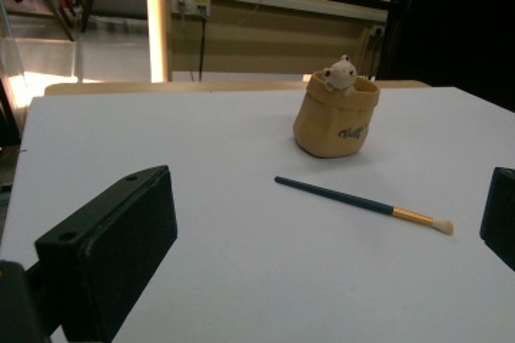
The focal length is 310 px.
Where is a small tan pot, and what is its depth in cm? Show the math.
Location: (335, 115)
Endpoints: (302, 105), (368, 126)
Size in pixels = √((368 − 302)² + (126 − 105)²) = 69 px
Real size ≈ 7.4 cm
Distance from the camera = focal length × real size / size in pixels = 310 × 7.4 / 69 = 33.2 cm
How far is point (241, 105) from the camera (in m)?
0.425
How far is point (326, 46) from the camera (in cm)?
177.8
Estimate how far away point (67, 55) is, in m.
2.315
